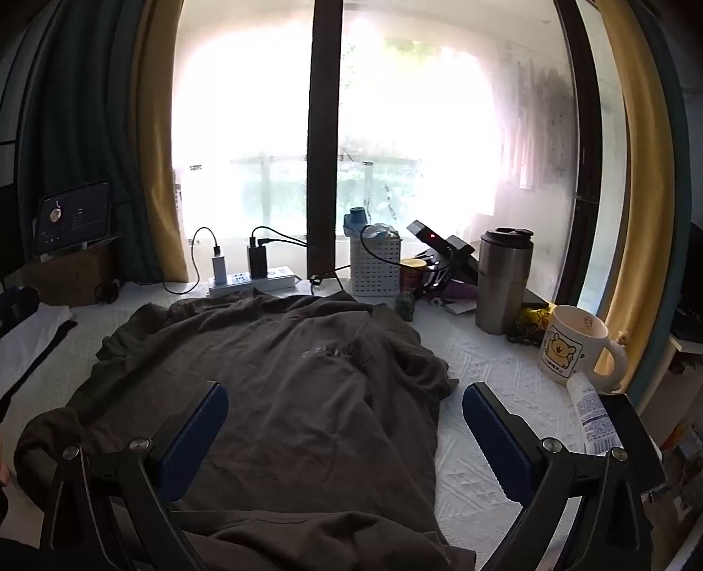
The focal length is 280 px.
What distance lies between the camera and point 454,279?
55.1 cm

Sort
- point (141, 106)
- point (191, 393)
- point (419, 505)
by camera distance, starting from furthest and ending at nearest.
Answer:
point (141, 106) → point (191, 393) → point (419, 505)

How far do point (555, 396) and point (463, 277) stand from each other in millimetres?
328

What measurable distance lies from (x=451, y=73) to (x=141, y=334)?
34.12 inches

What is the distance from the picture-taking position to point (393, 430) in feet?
0.766

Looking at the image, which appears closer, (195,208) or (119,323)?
(119,323)

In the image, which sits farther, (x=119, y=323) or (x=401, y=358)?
(x=119, y=323)

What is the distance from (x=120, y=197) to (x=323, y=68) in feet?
1.799

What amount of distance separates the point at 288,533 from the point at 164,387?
0.802 ft

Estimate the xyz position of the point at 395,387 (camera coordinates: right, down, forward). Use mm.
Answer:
(47, 107, 282)

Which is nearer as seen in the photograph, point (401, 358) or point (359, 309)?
point (401, 358)

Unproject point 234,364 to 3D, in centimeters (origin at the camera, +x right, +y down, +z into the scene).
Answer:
(-15.0, 10.0, 32.7)

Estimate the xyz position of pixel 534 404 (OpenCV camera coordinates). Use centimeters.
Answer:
(21.6, 13.4, 25.6)

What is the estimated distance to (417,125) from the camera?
0.574 metres

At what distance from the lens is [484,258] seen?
0.390m

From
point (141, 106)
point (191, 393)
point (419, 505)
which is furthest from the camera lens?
point (141, 106)

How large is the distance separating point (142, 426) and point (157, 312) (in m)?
0.233

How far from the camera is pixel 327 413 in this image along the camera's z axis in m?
0.259

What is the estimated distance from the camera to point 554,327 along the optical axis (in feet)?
0.960

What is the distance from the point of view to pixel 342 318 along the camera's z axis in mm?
400

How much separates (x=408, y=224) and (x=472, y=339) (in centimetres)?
35.1

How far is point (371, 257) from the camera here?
1.675 feet

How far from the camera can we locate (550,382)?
28.6cm
